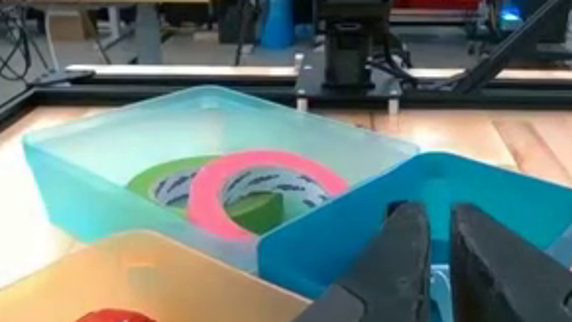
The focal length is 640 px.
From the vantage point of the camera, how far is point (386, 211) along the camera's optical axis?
16.85 inches

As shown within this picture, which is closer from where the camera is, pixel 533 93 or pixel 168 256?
pixel 168 256

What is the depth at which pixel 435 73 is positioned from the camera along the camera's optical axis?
824mm

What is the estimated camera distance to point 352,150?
1.649 feet

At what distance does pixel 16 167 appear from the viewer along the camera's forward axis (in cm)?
62.3

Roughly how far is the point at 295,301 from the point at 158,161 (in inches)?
12.24

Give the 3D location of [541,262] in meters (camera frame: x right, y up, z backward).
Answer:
(0.032, -0.013, -0.078)

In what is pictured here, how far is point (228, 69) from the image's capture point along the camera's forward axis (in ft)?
2.84

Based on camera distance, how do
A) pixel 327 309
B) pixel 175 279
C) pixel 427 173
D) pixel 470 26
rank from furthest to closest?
1. pixel 470 26
2. pixel 427 173
3. pixel 175 279
4. pixel 327 309

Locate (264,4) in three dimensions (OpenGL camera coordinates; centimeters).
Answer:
(-11.7, 91.8, -375.3)

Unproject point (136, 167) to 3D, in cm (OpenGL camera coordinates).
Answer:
(-12.2, -0.5, -56.1)

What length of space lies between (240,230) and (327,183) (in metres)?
0.09

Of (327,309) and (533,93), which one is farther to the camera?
(533,93)

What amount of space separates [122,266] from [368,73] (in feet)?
1.55

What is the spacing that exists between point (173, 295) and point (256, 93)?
462 millimetres

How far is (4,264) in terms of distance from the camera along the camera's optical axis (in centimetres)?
47.4

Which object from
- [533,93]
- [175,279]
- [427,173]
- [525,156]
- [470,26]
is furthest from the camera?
[470,26]

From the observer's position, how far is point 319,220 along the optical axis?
0.38 meters

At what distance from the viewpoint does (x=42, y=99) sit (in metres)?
0.79

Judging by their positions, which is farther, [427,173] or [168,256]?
[427,173]

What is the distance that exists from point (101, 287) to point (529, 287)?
0.30 m

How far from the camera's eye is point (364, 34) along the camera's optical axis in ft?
2.40

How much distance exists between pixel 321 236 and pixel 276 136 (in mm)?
194
